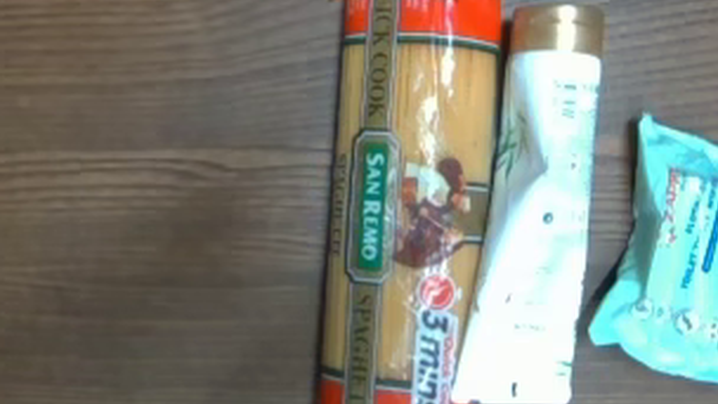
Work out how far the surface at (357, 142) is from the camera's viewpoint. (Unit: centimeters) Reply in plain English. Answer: Measured from the camera, the surface at (357, 142) is 42 cm away.
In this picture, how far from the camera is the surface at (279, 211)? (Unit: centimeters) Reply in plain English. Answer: The camera is separated from the surface at (279, 211) by 44 cm.
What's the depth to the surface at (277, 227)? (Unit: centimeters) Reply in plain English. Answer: From the lens, the surface at (277, 227) is about 44 cm away.
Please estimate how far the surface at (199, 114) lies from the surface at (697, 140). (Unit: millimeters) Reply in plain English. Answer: The vector from the surface at (199, 114) to the surface at (697, 140) has a length of 281 mm.
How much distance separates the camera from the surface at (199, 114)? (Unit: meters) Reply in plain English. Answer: The z-distance from the camera to the surface at (199, 114) is 0.44 m.
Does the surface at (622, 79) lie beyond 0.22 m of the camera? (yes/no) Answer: yes
